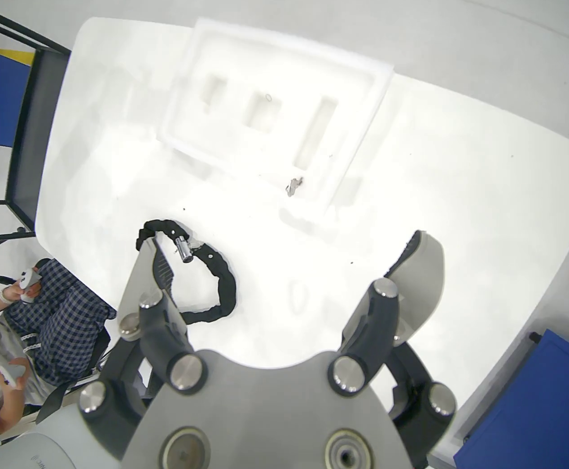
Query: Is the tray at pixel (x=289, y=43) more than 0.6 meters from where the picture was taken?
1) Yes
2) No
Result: 2) No
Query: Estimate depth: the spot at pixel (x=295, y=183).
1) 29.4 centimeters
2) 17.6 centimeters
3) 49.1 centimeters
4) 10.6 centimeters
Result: 1) 29.4 centimeters
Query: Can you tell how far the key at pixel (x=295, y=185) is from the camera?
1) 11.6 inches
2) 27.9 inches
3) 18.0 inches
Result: 1) 11.6 inches
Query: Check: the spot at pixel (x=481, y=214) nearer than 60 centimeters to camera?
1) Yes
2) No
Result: 1) Yes
